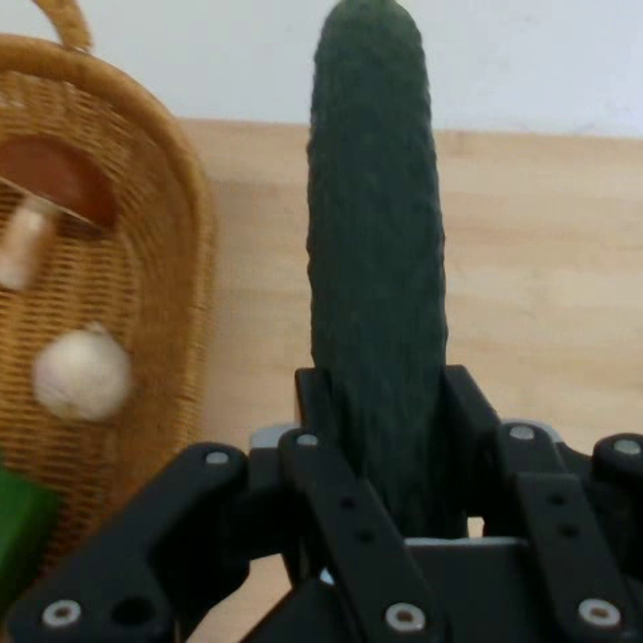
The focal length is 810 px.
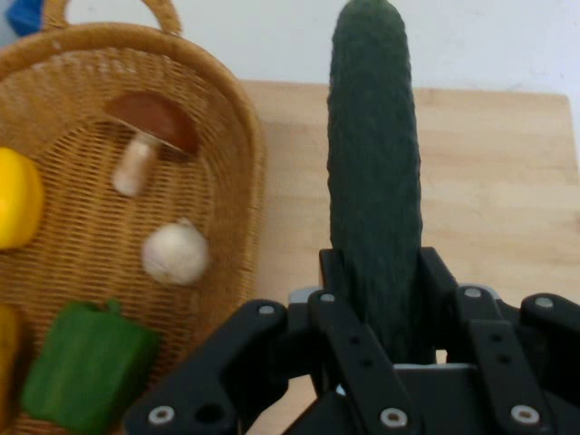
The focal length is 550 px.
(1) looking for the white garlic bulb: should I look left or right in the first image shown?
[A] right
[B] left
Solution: B
